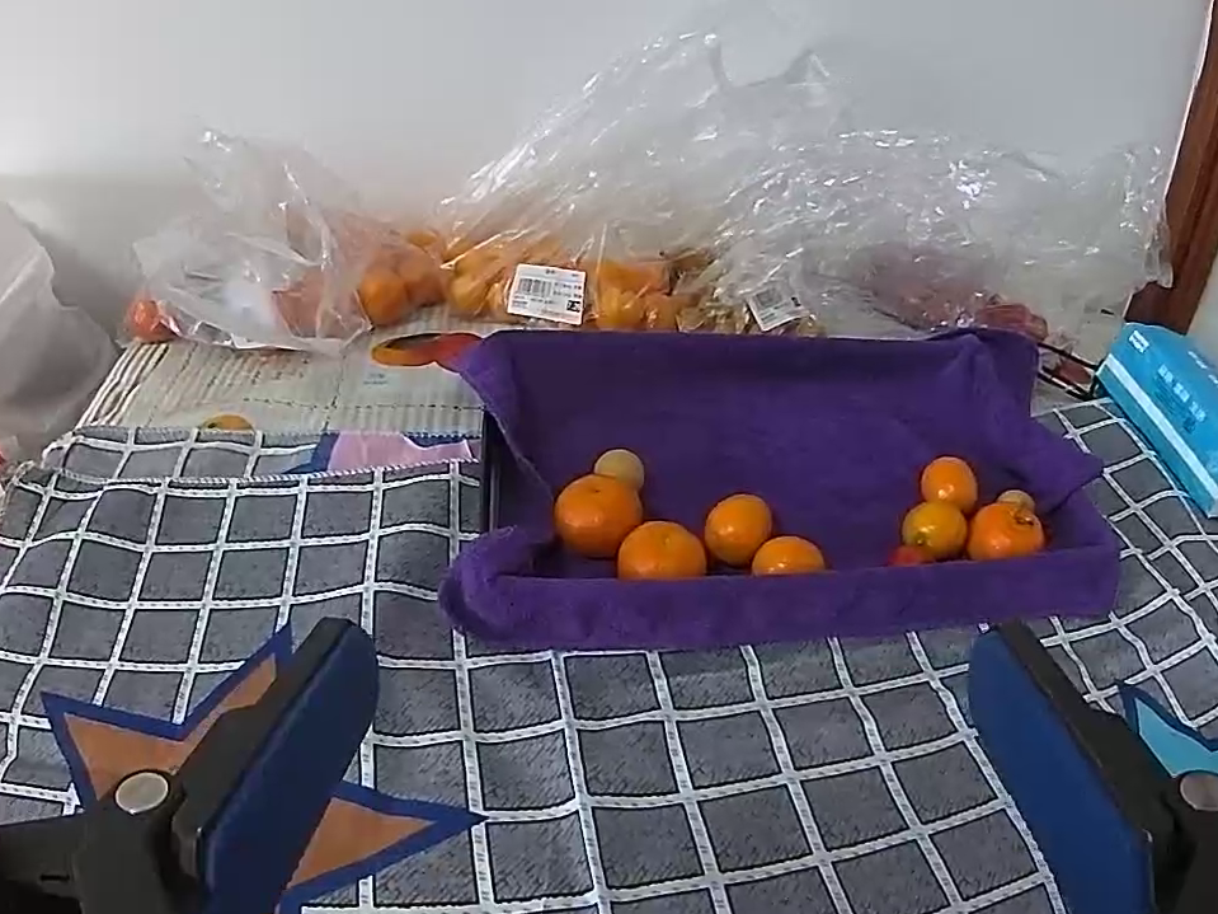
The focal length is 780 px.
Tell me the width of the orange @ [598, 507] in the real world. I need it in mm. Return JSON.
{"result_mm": 37}
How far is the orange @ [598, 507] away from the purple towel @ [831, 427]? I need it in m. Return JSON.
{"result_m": 0.182}
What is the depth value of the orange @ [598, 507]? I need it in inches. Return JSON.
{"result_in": 14.1}
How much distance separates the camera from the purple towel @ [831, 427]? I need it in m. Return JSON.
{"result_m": 0.478}
